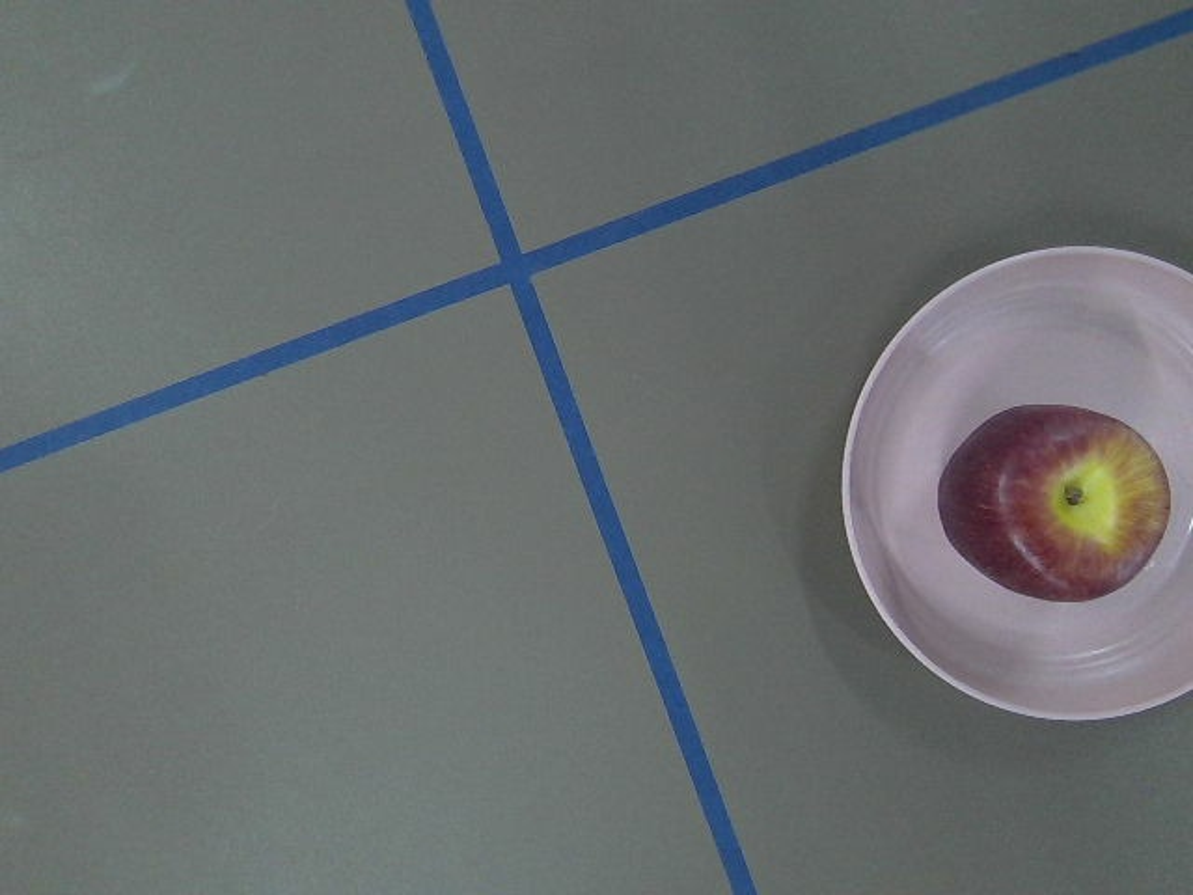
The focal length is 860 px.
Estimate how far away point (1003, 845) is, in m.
0.392
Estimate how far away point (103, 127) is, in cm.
39.4
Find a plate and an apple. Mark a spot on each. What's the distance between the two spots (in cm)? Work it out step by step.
Plate: at (1074, 325), depth ~ 37.9 cm
Apple: at (1054, 493), depth ~ 32.0 cm
Gap across the image ~ 8.1 cm
Depth gap = 37.9 - 32.0 = 5.9 cm
Total distance = sqrt(gap across the image**2 + depth gap**2) = sqrt(8.1**2 + 5.9**2) = 10.0 cm
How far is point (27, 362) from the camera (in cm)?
39.7
